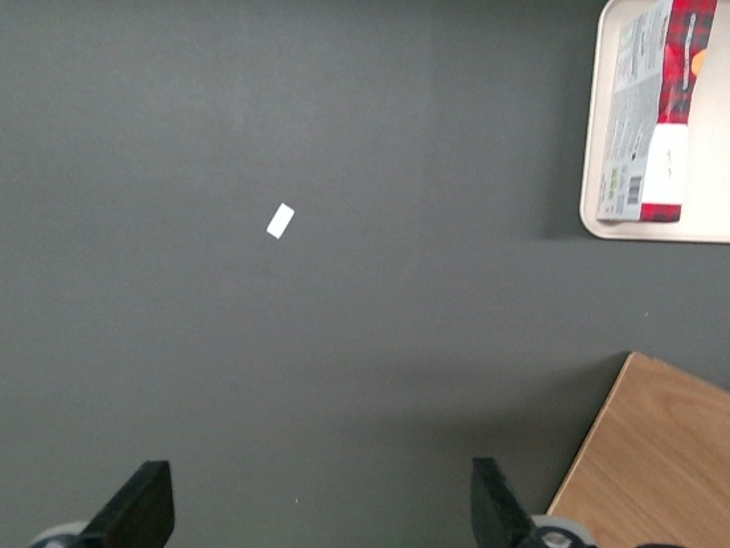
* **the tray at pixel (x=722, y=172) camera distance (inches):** 23.6
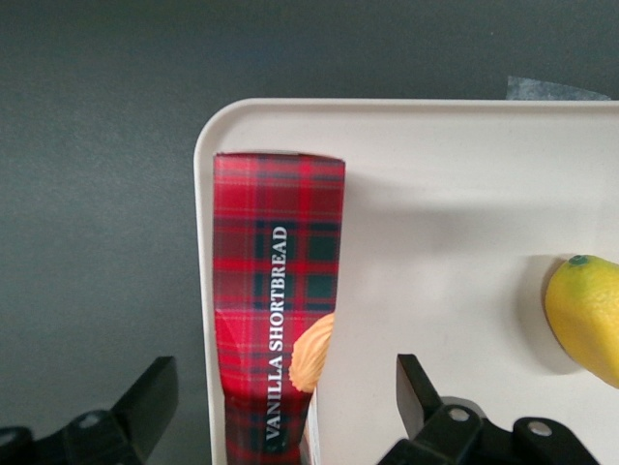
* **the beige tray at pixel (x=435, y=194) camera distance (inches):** 8.8
